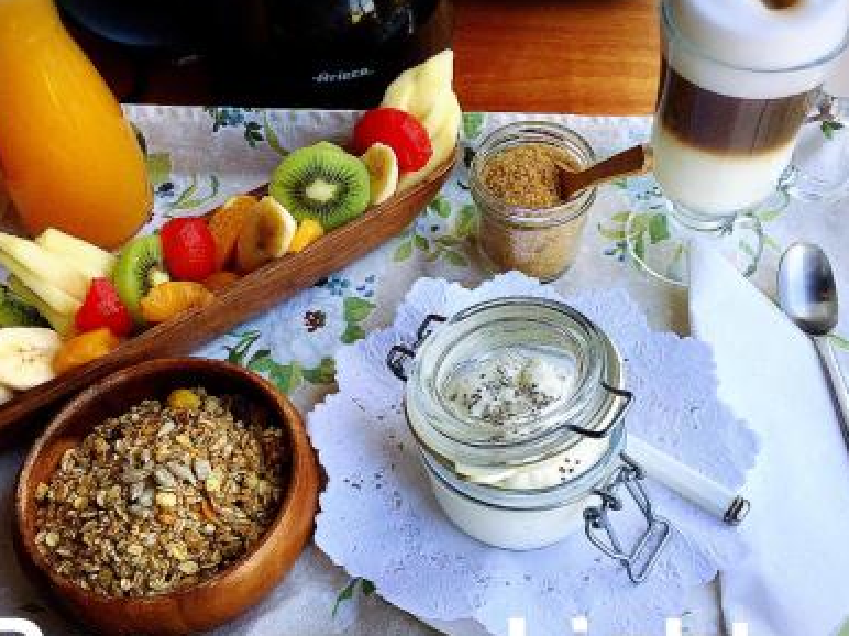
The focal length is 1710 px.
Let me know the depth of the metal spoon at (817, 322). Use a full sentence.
Measured from the camera, the metal spoon at (817, 322) is 82.6 cm away.
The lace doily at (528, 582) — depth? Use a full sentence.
Judging by eye, the lace doily at (528, 582) is 76.0 cm from the camera.
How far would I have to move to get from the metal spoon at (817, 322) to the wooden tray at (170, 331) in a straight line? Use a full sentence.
The direct distance between the metal spoon at (817, 322) and the wooden tray at (170, 331) works out to 31.1 cm.
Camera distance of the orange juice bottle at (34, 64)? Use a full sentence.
The camera's distance to the orange juice bottle at (34, 64) comes out to 82.9 cm.
